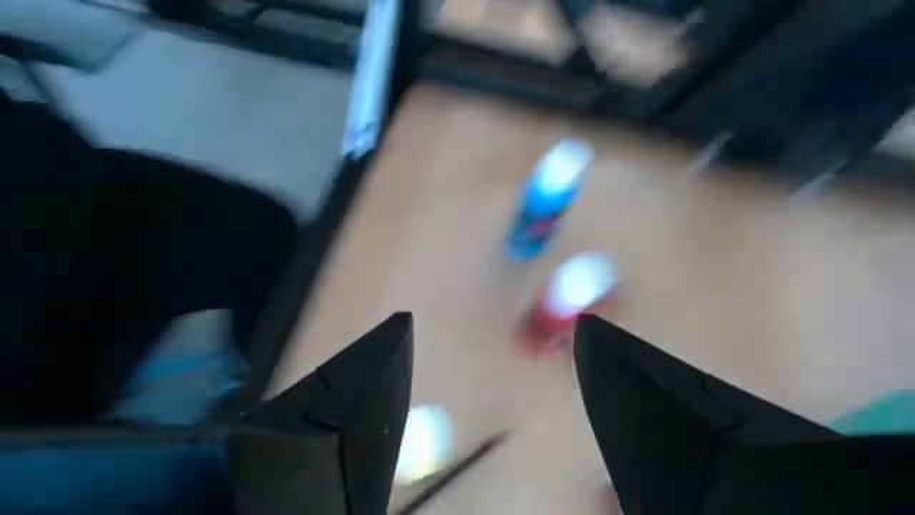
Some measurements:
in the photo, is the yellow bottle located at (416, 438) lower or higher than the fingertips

lower

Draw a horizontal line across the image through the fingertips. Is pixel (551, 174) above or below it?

above

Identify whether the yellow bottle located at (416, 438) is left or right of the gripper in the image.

left

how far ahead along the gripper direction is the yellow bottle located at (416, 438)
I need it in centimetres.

7.4

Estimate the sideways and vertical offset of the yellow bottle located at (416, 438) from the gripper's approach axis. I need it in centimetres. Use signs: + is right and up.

-2.8, -9.9

